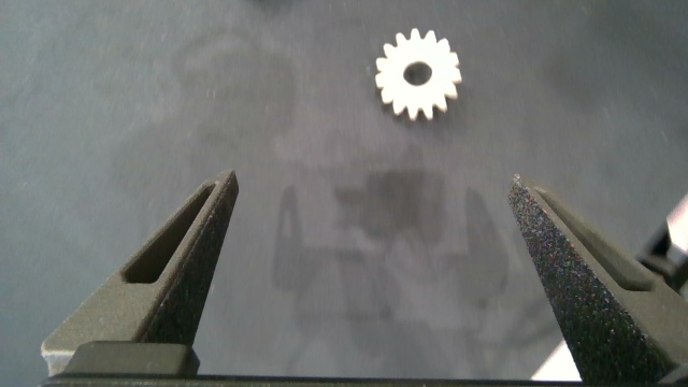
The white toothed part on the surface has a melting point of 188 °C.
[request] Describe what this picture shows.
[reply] Two dark gripper fingers reach in from the lower left and lower right over a dark grey surface with faint shadows or reflections on it. A white toothed wheel with a hole in its middle lies beyond them, near the top. Parts of some pale and dark objects show at the right edge.
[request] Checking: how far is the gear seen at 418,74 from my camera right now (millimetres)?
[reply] 182 millimeters
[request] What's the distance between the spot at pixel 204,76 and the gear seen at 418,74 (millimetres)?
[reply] 122 millimeters
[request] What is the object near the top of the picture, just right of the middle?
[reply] A small white gear
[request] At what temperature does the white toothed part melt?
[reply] 188 °C
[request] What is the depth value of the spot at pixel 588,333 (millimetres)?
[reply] 83 millimeters
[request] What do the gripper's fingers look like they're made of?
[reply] They look like dark, rough-textured plastic, possibly 3D printed.
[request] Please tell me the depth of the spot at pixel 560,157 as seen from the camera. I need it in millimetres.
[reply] 196 millimeters
